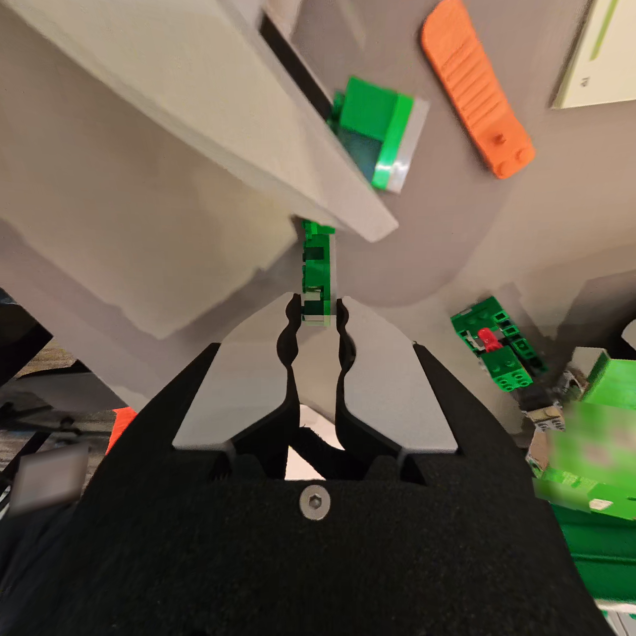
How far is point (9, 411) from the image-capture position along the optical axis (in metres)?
1.674

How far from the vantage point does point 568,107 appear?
113 mm

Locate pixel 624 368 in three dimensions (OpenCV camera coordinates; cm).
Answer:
(16.4, 2.7, 14.2)

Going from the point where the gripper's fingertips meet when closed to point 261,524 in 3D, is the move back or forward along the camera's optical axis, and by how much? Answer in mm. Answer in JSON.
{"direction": "back", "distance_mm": 97}

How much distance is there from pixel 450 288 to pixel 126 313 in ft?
0.828

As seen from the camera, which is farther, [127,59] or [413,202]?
[413,202]

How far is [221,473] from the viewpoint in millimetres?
62

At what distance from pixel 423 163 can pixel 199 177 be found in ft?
0.390

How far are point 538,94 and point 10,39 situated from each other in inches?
8.96

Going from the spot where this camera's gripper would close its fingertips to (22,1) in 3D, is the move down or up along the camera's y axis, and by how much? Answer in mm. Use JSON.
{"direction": "up", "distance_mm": 21}

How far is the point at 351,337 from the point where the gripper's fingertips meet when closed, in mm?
51

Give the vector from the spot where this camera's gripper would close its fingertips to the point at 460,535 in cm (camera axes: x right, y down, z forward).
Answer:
(2.4, 4.7, -9.8)

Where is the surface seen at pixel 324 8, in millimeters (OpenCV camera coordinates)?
(2, -119, 103)

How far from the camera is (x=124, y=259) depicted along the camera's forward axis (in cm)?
18.5

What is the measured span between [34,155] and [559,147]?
268 millimetres

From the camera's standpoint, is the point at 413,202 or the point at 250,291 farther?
the point at 250,291

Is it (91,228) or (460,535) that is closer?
(460,535)

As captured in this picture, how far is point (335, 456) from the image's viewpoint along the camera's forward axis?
139 mm

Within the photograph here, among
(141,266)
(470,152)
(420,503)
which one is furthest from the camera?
(141,266)

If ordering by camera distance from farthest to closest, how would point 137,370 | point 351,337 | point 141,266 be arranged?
point 137,370 → point 141,266 → point 351,337

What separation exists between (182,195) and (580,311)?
0.273 m

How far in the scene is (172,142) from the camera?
136 mm

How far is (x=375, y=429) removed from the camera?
0.217 feet

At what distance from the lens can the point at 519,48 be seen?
0.106 m

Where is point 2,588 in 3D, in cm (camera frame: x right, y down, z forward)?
(-33.0, 28.3, 27.9)

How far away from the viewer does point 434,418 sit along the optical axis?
6.9cm

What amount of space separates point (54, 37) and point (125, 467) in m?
0.070
